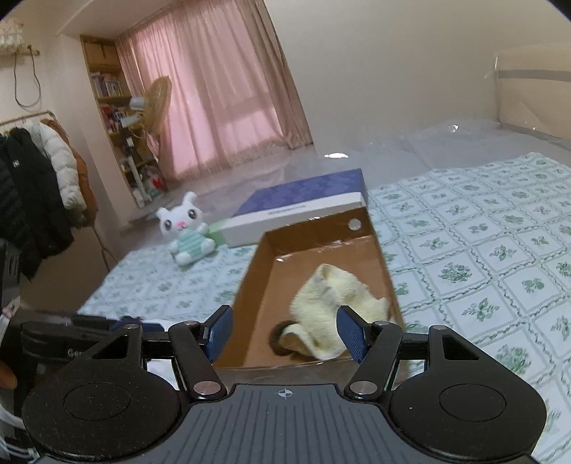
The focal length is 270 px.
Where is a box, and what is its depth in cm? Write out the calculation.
Location: (274, 207)
Edges: (220, 229), (363, 180)
Size in the image = √((363 - 220)² + (229 - 180)²) = 151 px
Actual size ≈ 38.9 cm
Depth = focal length × actual size / size in the image = 270 × 38.9 / 151 = 69.6 cm
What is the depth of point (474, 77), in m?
1.03
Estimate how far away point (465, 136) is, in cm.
93.9
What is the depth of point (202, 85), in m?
1.86
